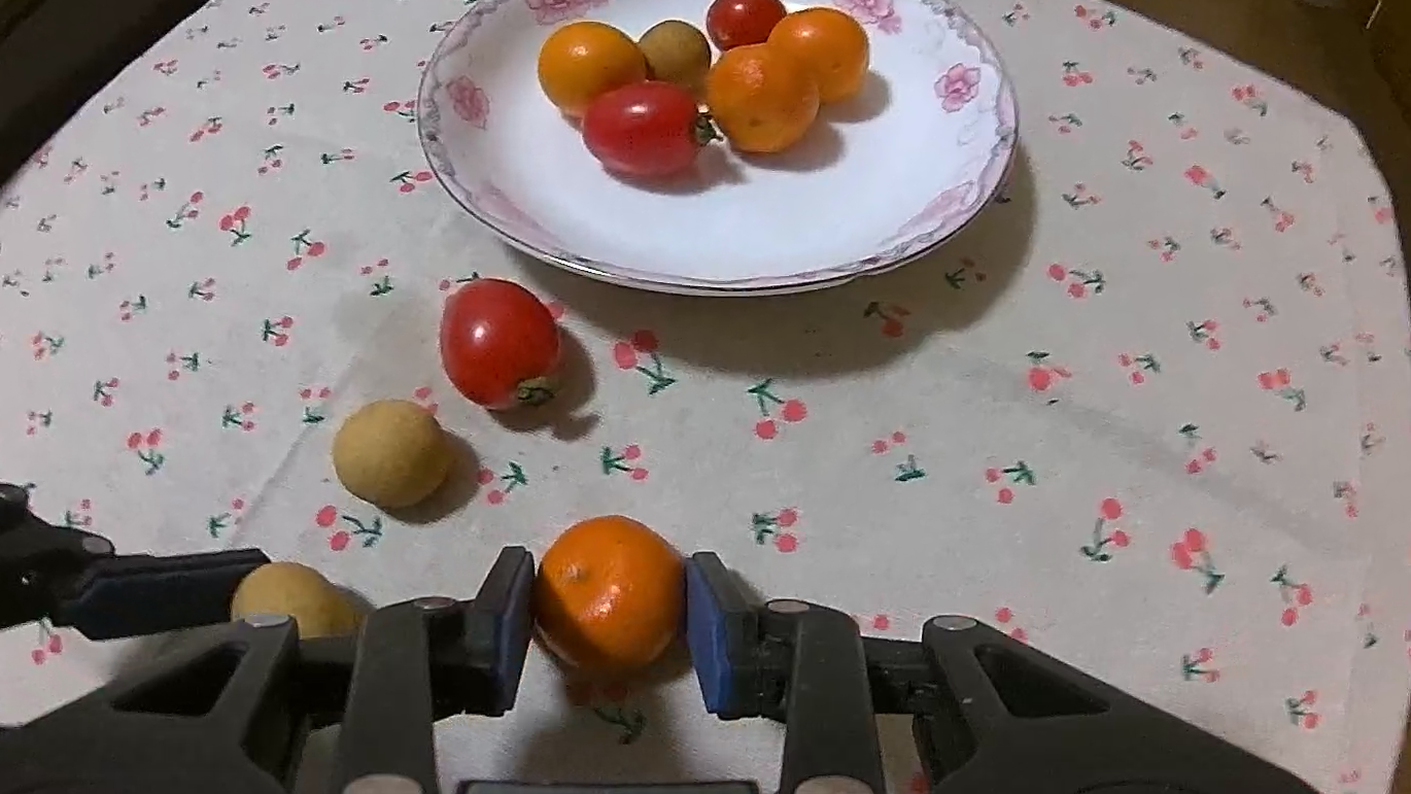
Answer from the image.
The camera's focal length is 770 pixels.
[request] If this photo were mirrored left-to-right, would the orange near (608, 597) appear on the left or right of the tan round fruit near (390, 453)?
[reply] Left
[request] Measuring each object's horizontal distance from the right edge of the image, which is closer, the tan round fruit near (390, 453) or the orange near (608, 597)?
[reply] The orange
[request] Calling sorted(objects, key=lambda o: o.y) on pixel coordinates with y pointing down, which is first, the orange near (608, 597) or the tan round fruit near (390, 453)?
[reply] The tan round fruit
